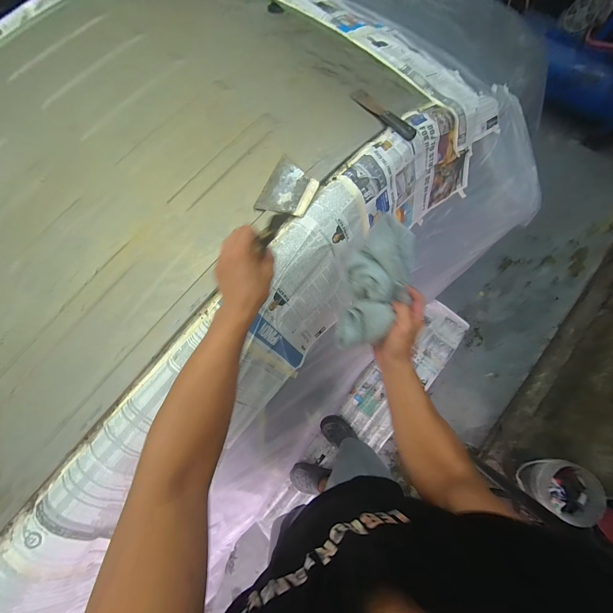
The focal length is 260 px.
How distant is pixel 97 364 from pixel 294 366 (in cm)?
39.6

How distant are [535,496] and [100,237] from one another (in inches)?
97.83

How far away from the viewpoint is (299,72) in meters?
0.65

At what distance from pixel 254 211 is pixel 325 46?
1.895 ft

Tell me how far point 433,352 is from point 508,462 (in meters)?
1.11

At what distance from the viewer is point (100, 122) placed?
59.7 cm

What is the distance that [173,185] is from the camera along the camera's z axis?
54.5 cm

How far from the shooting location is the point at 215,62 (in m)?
0.62

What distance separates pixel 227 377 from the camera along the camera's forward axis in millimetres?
329

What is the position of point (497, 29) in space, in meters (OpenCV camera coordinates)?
(1.005, -1.454, 1.362)

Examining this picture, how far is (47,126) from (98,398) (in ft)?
2.03

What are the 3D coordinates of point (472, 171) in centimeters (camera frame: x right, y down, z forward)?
(54.6, -44.4, 85.0)

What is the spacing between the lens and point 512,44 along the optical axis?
133.1 cm

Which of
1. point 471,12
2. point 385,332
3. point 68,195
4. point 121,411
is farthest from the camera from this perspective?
point 471,12

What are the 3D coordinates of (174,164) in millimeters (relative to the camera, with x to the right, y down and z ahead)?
(-286, -307, 562)

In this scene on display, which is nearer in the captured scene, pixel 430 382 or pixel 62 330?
pixel 62 330

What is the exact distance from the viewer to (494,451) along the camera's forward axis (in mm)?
1775

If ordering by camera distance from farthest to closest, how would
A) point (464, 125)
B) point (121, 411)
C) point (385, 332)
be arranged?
point (464, 125) → point (121, 411) → point (385, 332)

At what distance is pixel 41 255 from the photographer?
528mm

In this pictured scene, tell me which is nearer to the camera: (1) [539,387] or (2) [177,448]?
(2) [177,448]

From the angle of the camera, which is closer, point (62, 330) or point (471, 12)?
point (62, 330)

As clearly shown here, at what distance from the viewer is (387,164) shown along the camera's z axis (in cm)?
58.7

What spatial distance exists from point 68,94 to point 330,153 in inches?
24.81
